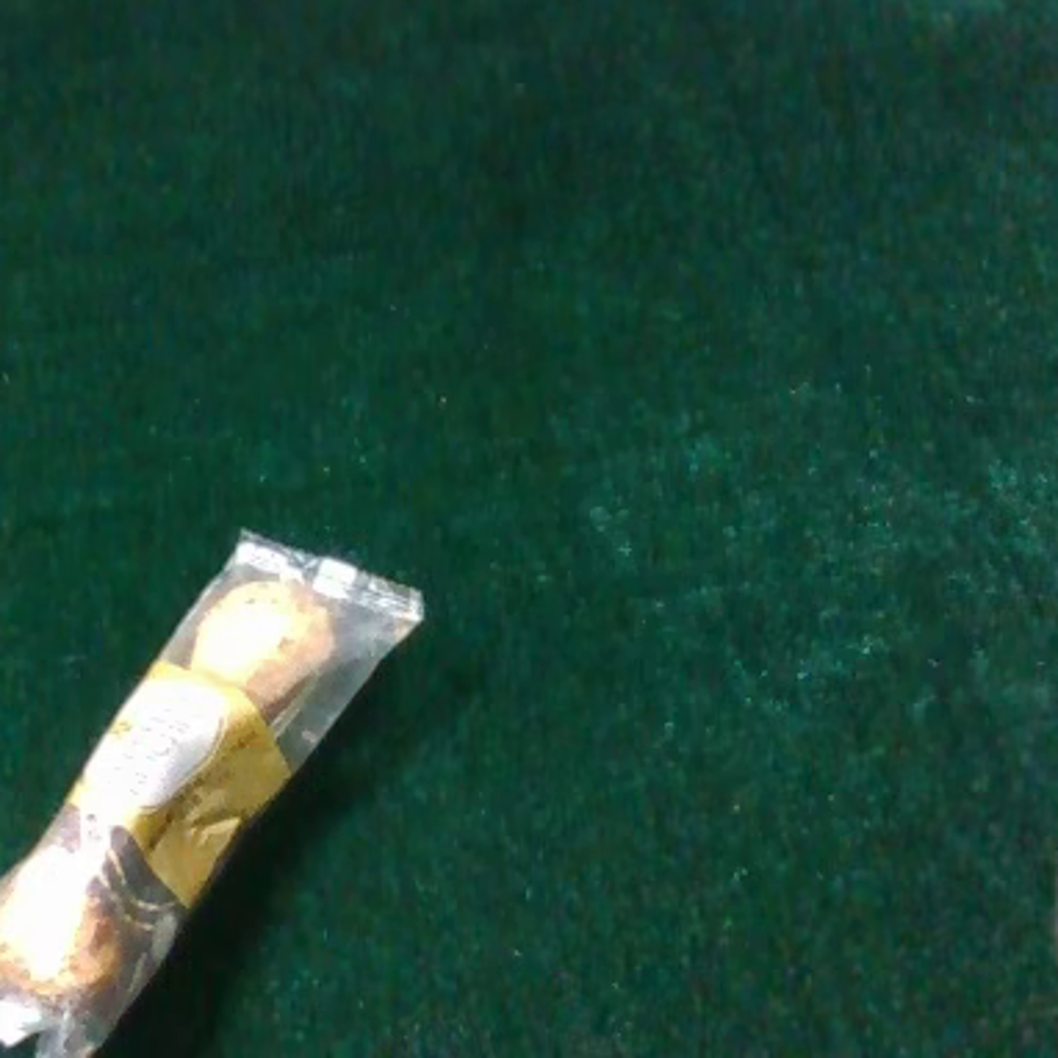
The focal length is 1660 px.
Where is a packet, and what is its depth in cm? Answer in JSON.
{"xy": [51, 954], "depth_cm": 35.7}
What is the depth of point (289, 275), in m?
0.532
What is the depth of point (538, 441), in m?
0.480
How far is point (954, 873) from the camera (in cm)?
38.8
